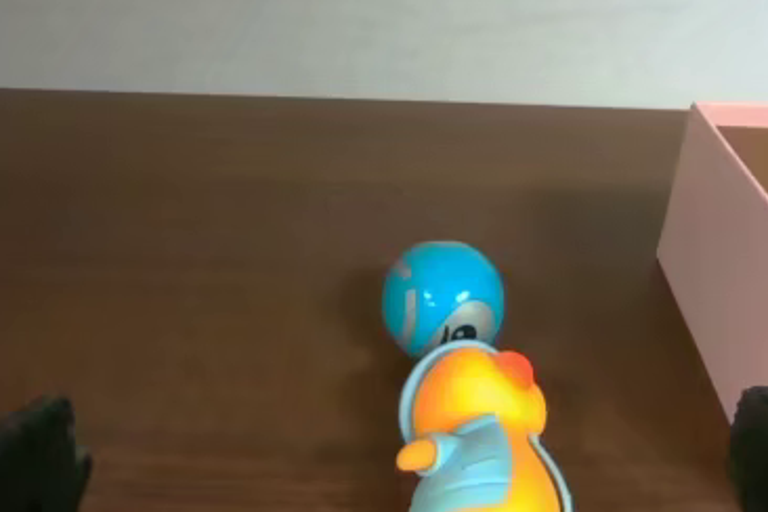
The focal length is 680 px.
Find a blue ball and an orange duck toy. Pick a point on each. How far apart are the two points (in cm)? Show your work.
Blue ball: at (443, 294), depth ~ 31.3 cm
Orange duck toy: at (479, 458), depth ~ 23.4 cm
Difference in the image plane ~ 4.5 cm
Depth difference = 31.3 - 23.4 = 7.9 cm
Straight-line distance = sqrt(difference in the image plane**2 + depth difference**2) = sqrt(4.5**2 + 7.9**2) = 9.1 cm
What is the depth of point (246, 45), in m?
0.622
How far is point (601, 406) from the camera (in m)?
0.322
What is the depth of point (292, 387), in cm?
33.0
